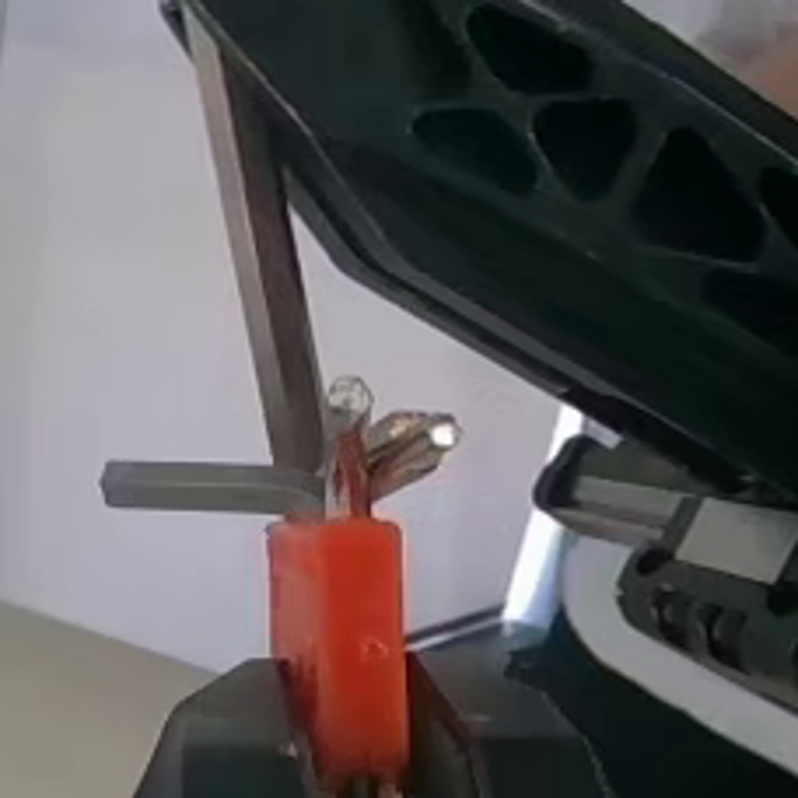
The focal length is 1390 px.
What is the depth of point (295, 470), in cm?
9.6
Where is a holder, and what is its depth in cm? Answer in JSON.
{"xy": [330, 645], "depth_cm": 9.1}
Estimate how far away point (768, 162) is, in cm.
10.2
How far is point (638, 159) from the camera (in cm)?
10.0
